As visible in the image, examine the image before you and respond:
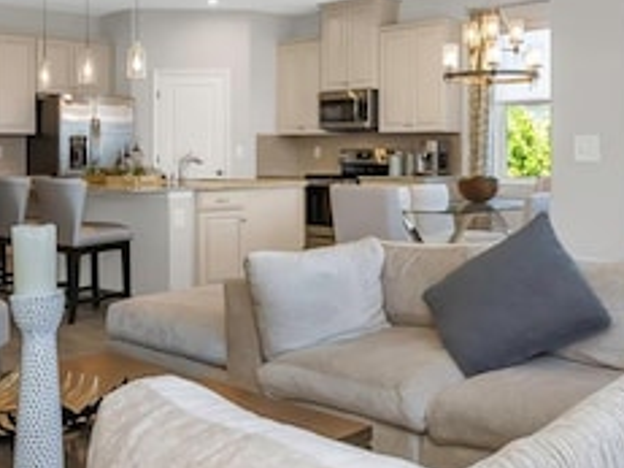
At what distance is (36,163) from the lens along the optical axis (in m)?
8.87

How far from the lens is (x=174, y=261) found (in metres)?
6.04

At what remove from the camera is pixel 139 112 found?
9062 mm

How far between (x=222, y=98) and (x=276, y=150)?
32.5 inches

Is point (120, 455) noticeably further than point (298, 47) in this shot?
No

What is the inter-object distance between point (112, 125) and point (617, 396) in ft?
26.8

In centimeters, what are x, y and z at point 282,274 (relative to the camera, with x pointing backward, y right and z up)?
(-301, -10, -13)

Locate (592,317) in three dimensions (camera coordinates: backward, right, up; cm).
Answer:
(-270, 90, -26)

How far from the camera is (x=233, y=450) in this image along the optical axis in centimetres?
89

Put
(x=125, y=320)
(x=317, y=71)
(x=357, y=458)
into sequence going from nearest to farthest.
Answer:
1. (x=357, y=458)
2. (x=125, y=320)
3. (x=317, y=71)

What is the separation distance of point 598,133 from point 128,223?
12.2ft

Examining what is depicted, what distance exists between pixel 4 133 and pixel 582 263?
24.0 feet

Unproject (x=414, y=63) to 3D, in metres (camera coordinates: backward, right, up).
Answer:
(-7.80, 0.98, 1.62)

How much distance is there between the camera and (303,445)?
0.88 meters

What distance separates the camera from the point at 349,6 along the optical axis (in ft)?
27.1

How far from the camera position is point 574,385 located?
248cm

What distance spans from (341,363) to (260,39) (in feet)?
22.1

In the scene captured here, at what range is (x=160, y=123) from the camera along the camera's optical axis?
9.05m

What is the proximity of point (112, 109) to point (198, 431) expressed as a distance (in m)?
8.14

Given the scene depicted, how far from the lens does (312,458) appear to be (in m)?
0.84

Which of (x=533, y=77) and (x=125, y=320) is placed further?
(x=533, y=77)

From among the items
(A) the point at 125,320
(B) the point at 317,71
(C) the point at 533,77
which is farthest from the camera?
(B) the point at 317,71

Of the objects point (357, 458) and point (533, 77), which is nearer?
point (357, 458)
